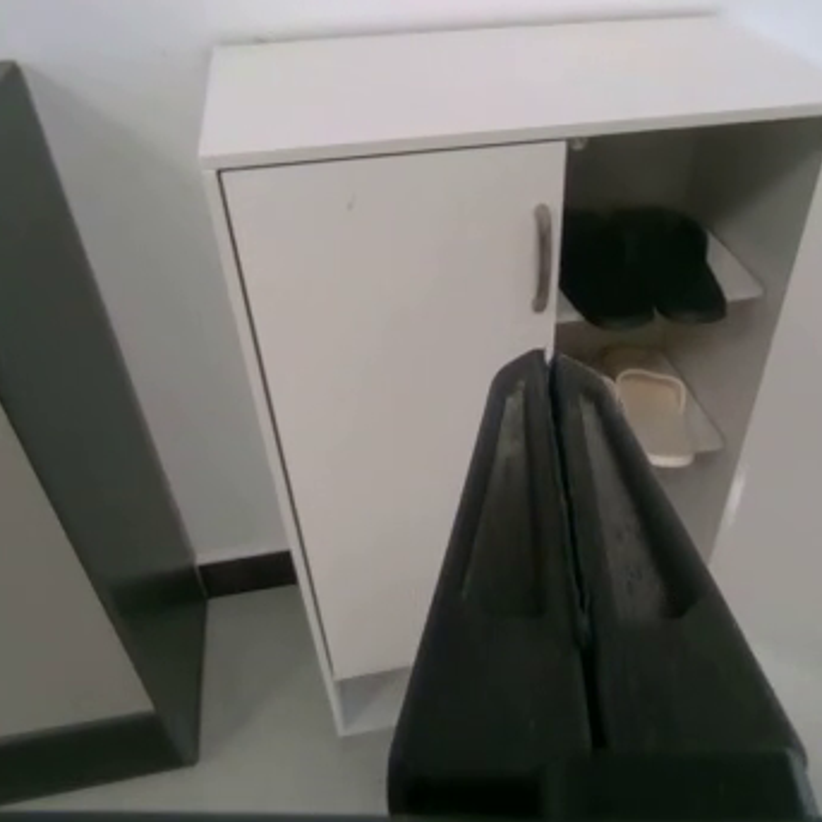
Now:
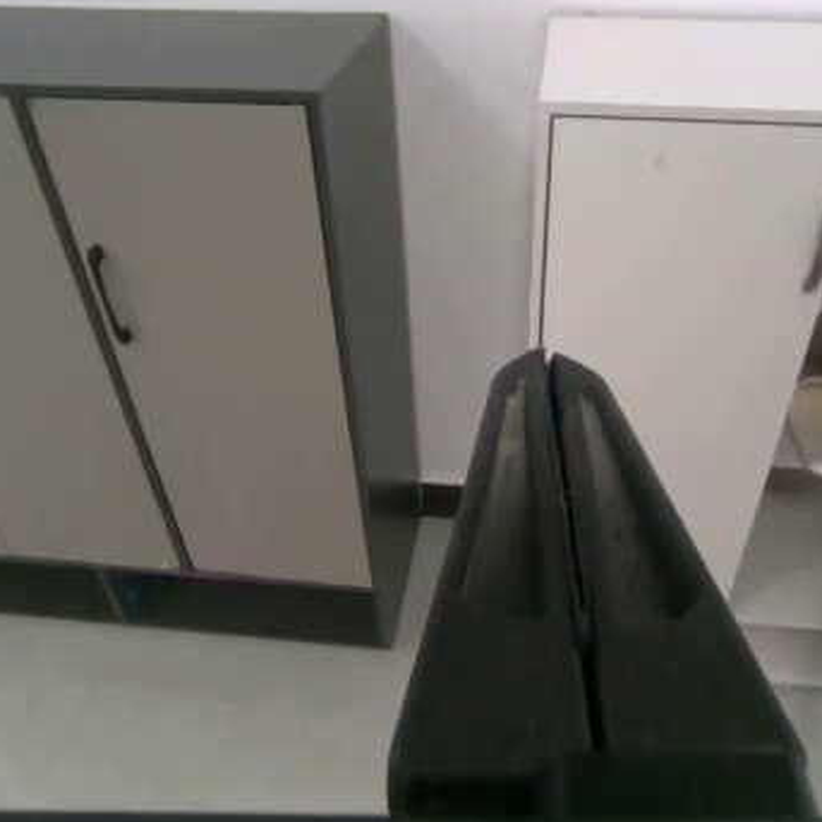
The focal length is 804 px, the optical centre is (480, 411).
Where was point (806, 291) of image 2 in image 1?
[537, 311]
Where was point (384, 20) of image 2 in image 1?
[12, 69]
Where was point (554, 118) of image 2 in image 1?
[221, 173]
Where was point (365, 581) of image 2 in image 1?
[141, 703]
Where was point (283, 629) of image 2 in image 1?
[59, 779]
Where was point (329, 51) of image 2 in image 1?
out of view
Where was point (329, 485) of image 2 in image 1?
[66, 616]
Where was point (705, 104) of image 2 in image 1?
[386, 135]
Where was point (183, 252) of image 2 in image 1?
out of view
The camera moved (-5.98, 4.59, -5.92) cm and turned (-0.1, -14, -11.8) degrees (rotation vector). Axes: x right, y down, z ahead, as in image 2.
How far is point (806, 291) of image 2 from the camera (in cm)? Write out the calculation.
Same point in image 1: (537, 311)
Lens distortion: small
Without the rotation = (537, 311) rotated by (0.1, 14, 11.8) degrees = (762, 340)
Parallax in y = 340 − 291 = 49 px
Pixels from centre = 340 − 411 = -71 px
Depth = (focal length × move down − pixels from centre × move ahead) / parallax = (804 × 4.59 − (-71) × (-5.92)) / 49 = (3690.36 − 420.32) / 49 = 3270.04 / 49 = 66.7 cm
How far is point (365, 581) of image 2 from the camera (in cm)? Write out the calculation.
Same point in image 1: (141, 703)
Lens distortion: small
Without the rotation = (141, 703) rotated by (0.1, 14, 11.8) degrees = (306, 629)
Parallax in x = 306 − 365 = -59 px
Pixels from centre = 306 − 480 = -174 px
Depth = (focal length × move right − pixels from centre × move ahead) / parallax = (804 × (-5.98) − (-174) × (-5.92)) / (-59) = (-4807.92 − 1030.08) / (-59) = -5838 / (-59) = 98.9 cm
